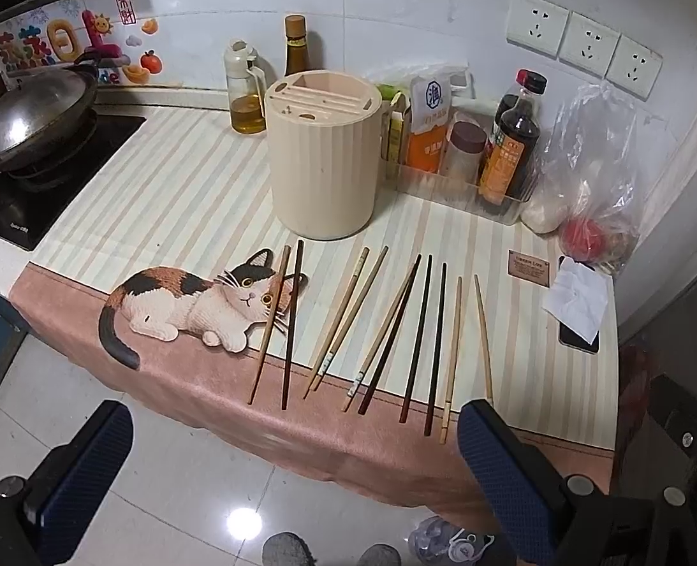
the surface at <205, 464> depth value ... 105.6 centimeters
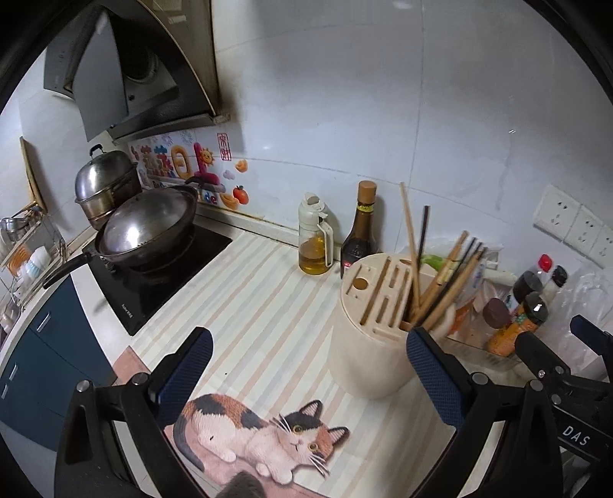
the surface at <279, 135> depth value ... 45.3 centimeters
